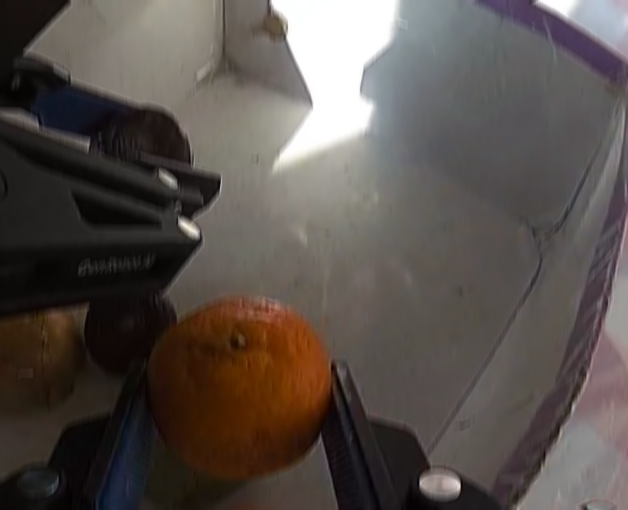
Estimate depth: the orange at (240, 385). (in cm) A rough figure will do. 10 cm
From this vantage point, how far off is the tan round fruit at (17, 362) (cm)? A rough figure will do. 20 cm
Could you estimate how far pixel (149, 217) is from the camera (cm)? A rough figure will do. 12 cm
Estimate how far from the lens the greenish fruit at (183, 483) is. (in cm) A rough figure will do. 18 cm
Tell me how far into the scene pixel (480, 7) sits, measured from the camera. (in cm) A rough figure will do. 24 cm
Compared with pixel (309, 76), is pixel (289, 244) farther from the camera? No
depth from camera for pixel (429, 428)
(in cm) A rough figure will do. 23 cm
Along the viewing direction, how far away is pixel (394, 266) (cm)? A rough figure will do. 27 cm
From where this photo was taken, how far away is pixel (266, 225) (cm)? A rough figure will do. 29 cm
